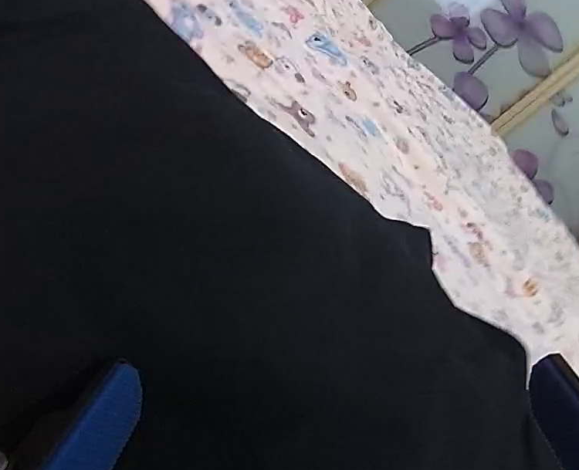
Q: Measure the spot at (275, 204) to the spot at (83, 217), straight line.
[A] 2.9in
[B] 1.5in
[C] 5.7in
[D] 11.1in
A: A
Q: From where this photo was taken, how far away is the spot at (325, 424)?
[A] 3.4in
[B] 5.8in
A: B
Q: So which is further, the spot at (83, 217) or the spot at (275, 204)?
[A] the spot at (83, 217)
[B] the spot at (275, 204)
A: B
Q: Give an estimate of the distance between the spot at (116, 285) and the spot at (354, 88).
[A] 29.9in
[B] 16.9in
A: B
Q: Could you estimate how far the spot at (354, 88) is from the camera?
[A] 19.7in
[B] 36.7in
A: A
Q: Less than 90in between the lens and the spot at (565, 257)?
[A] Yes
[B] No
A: A
